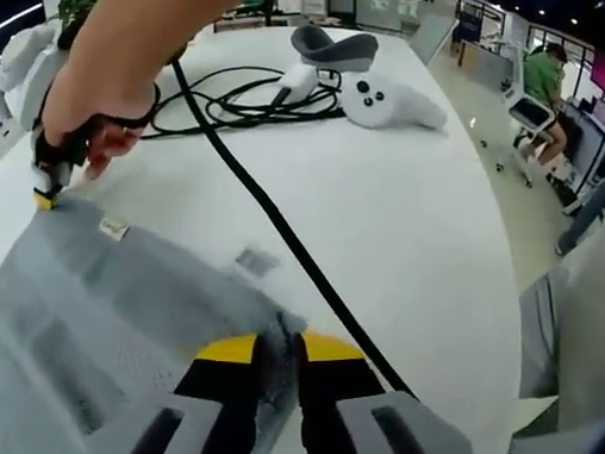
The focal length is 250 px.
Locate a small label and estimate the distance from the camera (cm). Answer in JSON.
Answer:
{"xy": [113, 227], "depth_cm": 17.4}

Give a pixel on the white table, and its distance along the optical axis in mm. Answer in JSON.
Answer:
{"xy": [392, 206], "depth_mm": 190}

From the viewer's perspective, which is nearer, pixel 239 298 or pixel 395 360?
pixel 395 360

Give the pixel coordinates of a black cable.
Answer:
(274, 217)

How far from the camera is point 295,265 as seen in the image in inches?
6.16

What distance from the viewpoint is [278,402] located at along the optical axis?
0.099 metres

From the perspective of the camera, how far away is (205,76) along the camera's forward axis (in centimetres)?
42.7

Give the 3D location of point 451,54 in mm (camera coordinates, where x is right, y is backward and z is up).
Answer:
(3448, -3939, 3847)

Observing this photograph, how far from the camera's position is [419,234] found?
0.172 m

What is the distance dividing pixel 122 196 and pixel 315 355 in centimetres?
22.4

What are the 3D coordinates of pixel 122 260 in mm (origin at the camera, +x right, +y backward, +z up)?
(-135, -154, -26)

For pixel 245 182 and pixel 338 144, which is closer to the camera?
pixel 245 182

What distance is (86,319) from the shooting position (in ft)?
0.391

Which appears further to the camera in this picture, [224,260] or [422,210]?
[422,210]

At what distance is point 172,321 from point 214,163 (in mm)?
151

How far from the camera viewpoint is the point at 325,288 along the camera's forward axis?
5.77 inches

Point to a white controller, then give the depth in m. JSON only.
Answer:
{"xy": [388, 103], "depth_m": 0.244}

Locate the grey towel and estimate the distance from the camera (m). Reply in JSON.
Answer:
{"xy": [95, 336], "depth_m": 0.113}

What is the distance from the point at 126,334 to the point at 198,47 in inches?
41.41

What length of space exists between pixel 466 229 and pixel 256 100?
30.2 cm

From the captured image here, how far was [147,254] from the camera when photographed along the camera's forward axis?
0.518 feet

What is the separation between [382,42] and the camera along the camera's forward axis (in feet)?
2.637

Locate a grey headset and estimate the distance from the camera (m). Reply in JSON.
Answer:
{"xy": [335, 47], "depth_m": 0.333}
